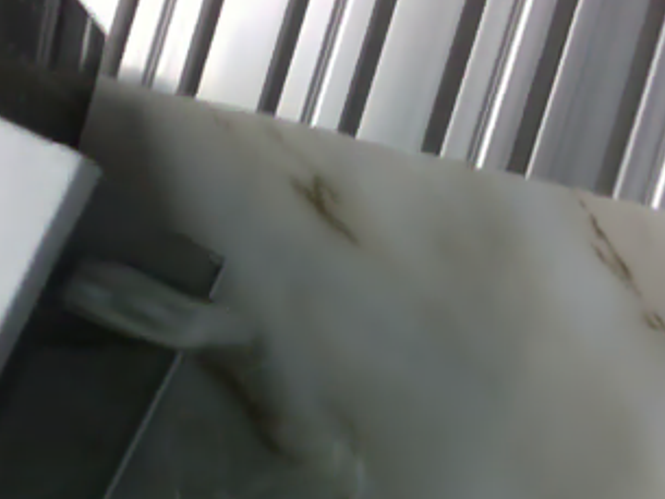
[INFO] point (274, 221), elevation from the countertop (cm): 0.0
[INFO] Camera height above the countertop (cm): 46.0
